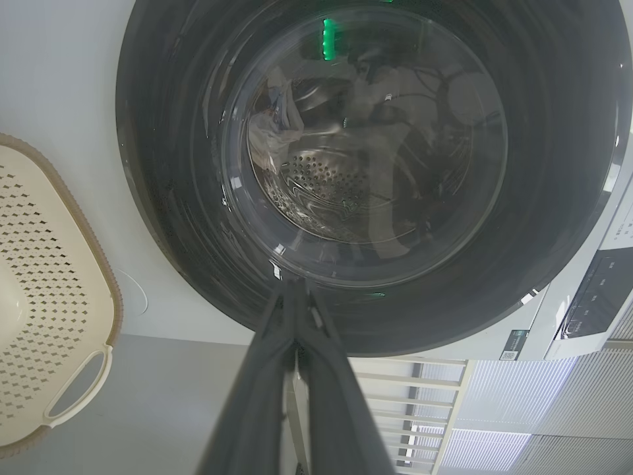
[INFO] camera depth of the spot at x=57, y=31 (millimeters): 287
[INFO] camera depth of the spot at x=78, y=183 (millimeters): 382
[INFO] camera depth of the spot at x=65, y=153 (millimeters): 360
[INFO] camera depth of the spot at x=583, y=30 (millimeters): 213
[INFO] camera depth of the spot at x=592, y=166 (millimeters): 260
[INFO] camera depth of the spot at x=516, y=348 (millimeters): 449
[INFO] the spot at x=291, y=121 camera distance (millimeters): 334
[INFO] the spot at x=65, y=153 to the spot at x=516, y=348 straight line (millimeters): 626
